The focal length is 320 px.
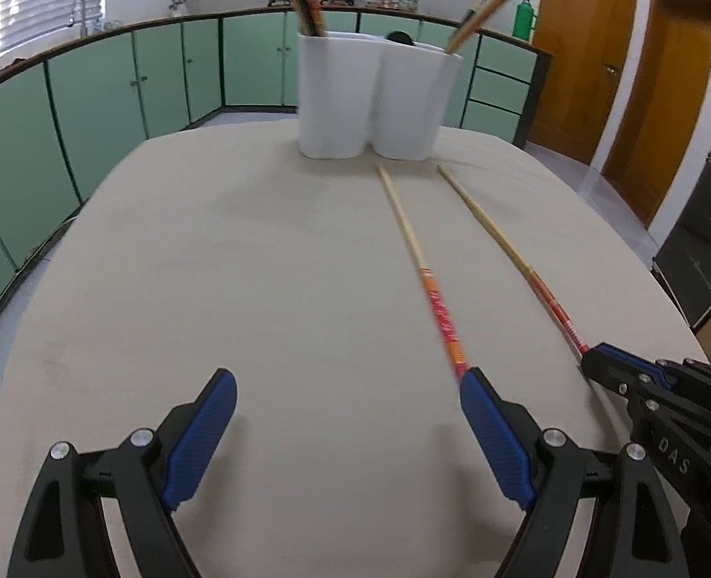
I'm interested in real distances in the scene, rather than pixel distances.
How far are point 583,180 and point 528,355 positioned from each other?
2458 millimetres

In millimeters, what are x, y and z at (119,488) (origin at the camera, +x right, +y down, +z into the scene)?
(-53, 45, 47)

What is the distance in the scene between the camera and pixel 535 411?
0.136 metres

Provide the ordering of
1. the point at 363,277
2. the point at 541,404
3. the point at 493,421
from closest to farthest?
the point at 493,421 < the point at 541,404 < the point at 363,277

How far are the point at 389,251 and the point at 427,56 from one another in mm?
180

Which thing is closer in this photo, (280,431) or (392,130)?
(280,431)

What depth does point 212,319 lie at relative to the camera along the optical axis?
6.17 inches

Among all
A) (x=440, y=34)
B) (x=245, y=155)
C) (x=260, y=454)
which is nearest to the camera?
(x=260, y=454)

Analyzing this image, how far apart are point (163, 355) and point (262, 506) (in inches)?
3.47

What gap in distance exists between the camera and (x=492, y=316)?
0.176 m

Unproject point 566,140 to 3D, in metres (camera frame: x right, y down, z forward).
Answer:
(1.829, -1.275, 2.120)

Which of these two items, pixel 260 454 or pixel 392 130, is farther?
pixel 392 130

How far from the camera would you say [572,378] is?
0.150 meters

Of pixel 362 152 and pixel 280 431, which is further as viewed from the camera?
pixel 362 152

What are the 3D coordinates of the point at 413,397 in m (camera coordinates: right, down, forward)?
(0.027, 0.049, 0.139)

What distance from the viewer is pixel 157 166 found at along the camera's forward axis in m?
0.274

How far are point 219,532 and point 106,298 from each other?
0.151 m

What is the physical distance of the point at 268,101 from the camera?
189.4 cm

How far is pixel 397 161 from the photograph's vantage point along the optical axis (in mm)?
305

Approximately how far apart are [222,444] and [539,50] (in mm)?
2241

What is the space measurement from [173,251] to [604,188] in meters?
2.761

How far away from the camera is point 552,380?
0.488 feet

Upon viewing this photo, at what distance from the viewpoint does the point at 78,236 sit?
0.630 ft
